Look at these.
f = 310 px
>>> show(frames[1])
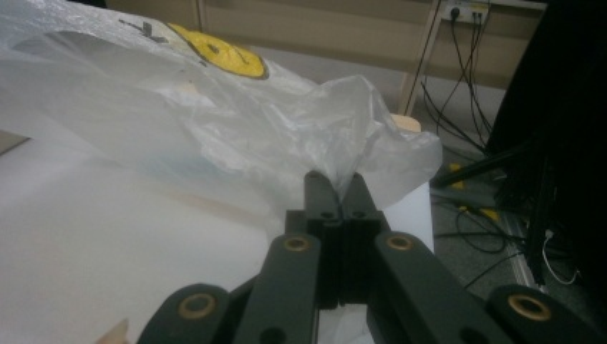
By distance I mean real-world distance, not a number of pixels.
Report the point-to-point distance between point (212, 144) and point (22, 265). Estimated: 23.8 centimetres.
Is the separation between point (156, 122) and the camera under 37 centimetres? Yep
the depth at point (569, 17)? Around 93.6 centimetres.
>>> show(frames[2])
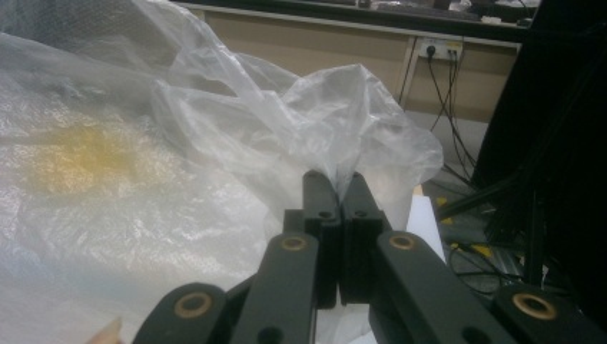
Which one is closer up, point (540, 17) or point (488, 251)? Point (540, 17).
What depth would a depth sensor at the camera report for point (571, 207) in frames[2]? It's about 100.2 centimetres away.
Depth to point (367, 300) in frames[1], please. It's about 8.2 centimetres away.
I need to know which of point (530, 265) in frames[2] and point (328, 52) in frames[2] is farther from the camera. point (328, 52) in frames[2]
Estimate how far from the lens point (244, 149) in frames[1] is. The depth is 16.0 centimetres.
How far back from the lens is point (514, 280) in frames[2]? About 109.8 centimetres from the camera.
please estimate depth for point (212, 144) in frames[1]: The camera is 16.4 centimetres from point (212, 144) in frames[1].
